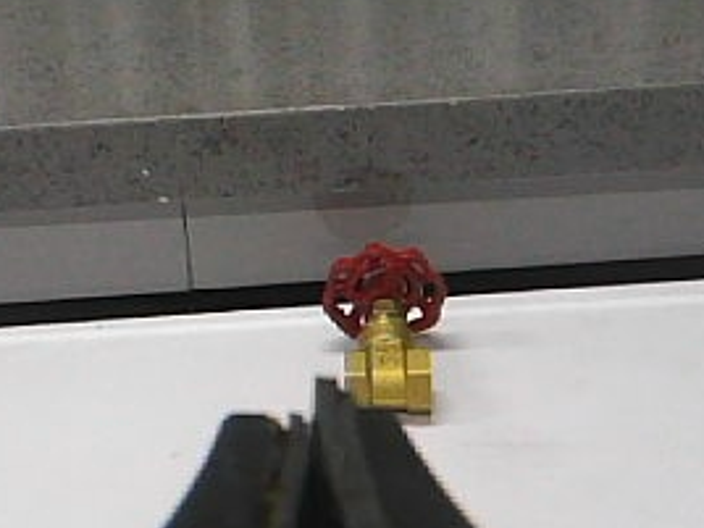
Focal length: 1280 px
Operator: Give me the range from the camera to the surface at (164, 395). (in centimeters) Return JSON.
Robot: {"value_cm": 53.6}
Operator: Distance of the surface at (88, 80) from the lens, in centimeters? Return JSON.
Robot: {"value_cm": 60.7}
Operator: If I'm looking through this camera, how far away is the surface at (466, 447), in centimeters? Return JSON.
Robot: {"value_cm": 48.8}
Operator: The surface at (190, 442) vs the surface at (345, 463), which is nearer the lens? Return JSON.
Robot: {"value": "surface at (345, 463)"}
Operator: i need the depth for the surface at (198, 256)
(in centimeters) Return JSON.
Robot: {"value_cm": 59.9}
